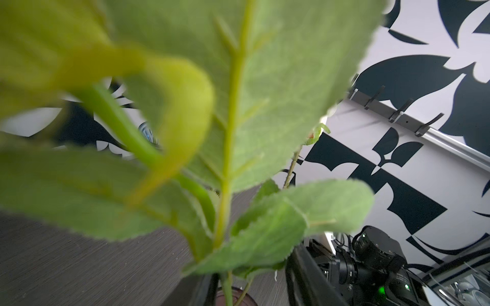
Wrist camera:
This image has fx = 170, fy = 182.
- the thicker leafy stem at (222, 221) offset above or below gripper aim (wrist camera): 1.1 inches up
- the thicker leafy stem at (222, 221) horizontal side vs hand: left
